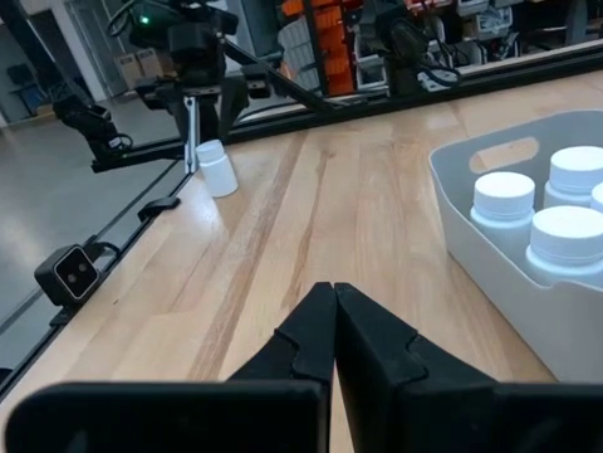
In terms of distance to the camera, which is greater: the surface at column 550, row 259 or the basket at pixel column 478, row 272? Ranking the surface at column 550, row 259 and the basket at pixel column 478, row 272 by depth, the farther comes out as the basket at pixel column 478, row 272.
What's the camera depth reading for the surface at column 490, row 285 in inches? The scene depth at the surface at column 490, row 285 is 10.4 inches.
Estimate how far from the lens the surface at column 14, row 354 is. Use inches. The camera sees the surface at column 14, row 354 at a depth of 67.5 inches.
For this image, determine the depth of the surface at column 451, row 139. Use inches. The image puts the surface at column 451, row 139 at a depth of 21.1 inches.
